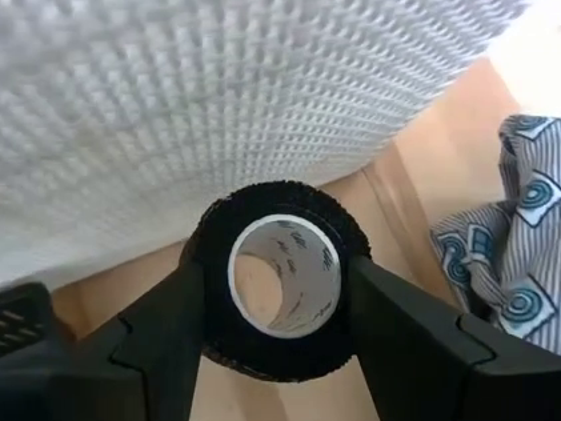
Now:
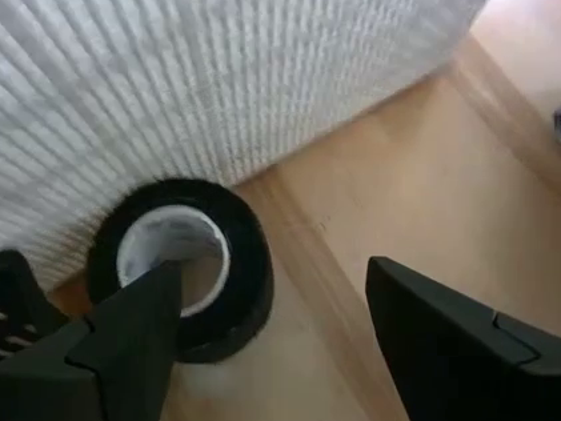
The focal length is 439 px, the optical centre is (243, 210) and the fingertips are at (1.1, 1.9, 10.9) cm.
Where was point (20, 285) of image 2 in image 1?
[38, 309]
